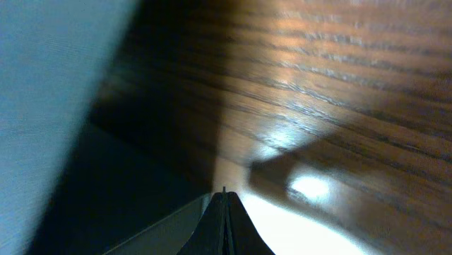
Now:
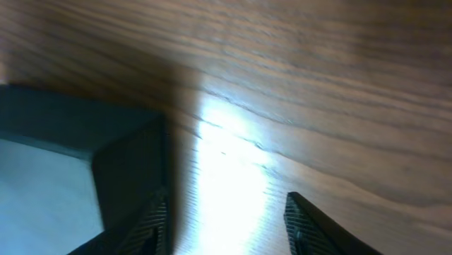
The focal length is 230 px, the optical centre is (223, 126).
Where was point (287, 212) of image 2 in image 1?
on the gripper
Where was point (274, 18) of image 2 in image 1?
[424, 30]
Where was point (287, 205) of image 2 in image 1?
on the gripper
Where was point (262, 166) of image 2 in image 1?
out of view
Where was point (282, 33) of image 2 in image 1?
[451, 64]
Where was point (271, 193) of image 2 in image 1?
out of view
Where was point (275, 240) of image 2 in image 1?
out of view
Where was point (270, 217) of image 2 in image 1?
out of view
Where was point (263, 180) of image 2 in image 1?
out of view
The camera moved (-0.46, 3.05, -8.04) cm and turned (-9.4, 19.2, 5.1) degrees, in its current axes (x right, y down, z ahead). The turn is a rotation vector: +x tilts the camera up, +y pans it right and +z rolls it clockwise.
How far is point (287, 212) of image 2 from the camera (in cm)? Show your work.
Match in image 1: it moves with the camera, so can't triangulate
Estimated depth ≈ 9.3 cm
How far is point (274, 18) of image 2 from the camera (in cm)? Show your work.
Match in image 1: (424, 30)
Lens distortion: small
Corrected for the turn = (424, 30) rotated by (9.4, -19.2, -5.1) degrees = (317, -6)
Disparity in x = 317 − 274 = 43 px
Pixels from centre = 317 − 223 = 94 px
Depth = (focal length × move right − pixels from centre × move ahead) / disparity = (230 × (-0.46) − 94 × (-8.04)) / 43 = (-105.8 − (-755.76)) / 43 = 649.96 / 43 = 15.1 cm
